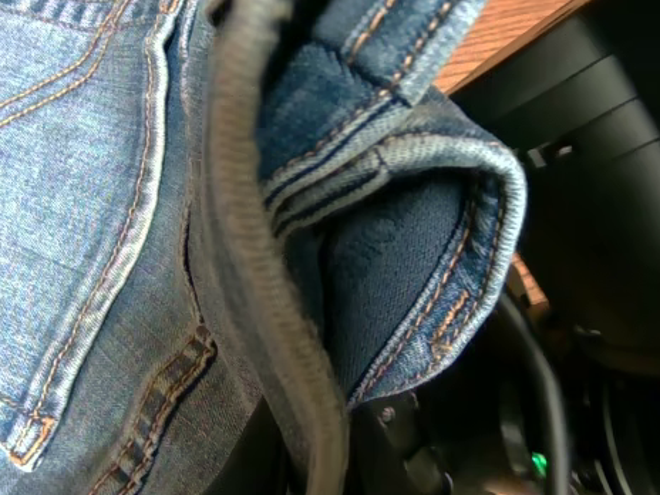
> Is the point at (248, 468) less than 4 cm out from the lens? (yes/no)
no
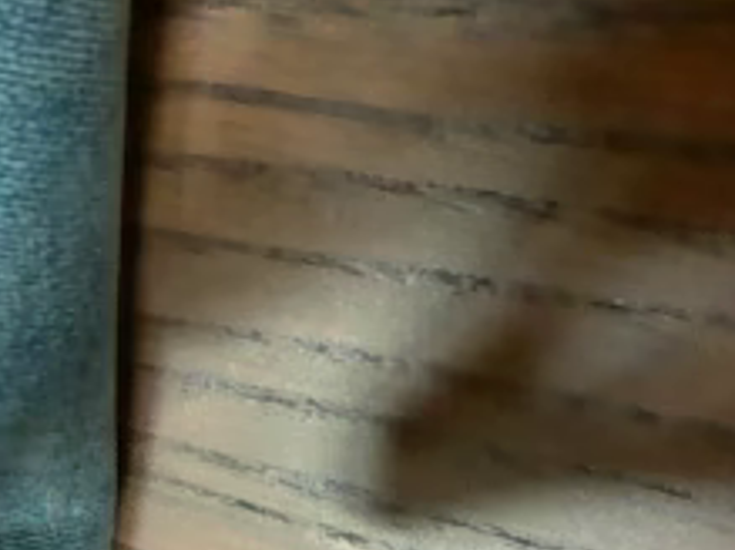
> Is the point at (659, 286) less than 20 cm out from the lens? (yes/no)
yes
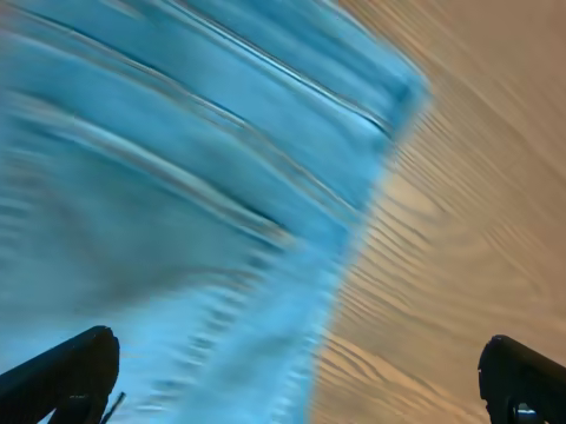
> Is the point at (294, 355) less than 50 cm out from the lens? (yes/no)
yes
